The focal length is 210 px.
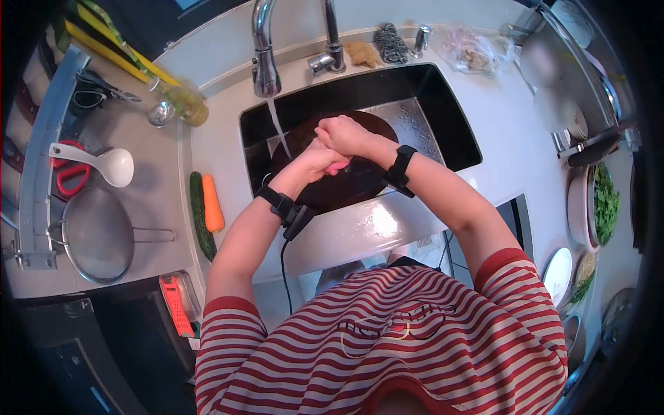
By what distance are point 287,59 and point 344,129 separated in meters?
0.371

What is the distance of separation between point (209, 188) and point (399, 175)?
1.513 ft

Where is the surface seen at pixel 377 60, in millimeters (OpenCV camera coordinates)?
(157, -407, 513)

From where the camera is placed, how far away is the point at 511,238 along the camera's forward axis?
0.195 meters

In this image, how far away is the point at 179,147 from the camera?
50.7 centimetres

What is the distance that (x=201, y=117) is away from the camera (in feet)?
1.741

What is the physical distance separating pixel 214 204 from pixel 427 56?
0.774 m

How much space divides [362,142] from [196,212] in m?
0.438

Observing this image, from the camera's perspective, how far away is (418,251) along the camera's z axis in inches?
50.37

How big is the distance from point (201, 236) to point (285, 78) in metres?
0.492

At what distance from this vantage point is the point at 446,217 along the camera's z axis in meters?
0.272

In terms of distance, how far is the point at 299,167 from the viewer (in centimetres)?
35.8

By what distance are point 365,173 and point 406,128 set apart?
36.3 cm

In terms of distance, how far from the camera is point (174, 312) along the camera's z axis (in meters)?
0.398

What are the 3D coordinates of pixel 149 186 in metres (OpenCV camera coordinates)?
(-0.415, -0.031, 0.383)

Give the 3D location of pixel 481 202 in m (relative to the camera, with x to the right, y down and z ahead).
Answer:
(0.214, 0.005, 0.231)

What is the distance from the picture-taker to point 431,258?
51.23 inches

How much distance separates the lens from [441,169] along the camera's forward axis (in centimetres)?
28.5
